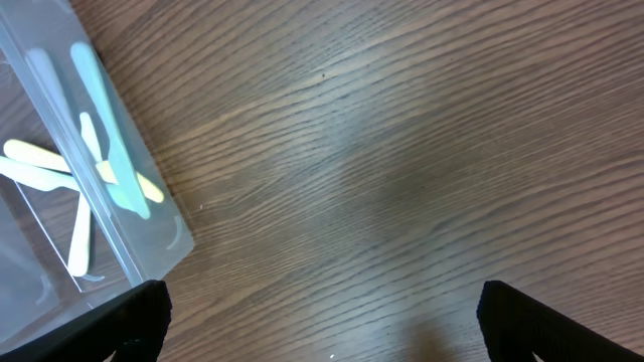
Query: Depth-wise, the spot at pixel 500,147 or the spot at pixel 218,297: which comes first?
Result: That would be the spot at pixel 500,147.
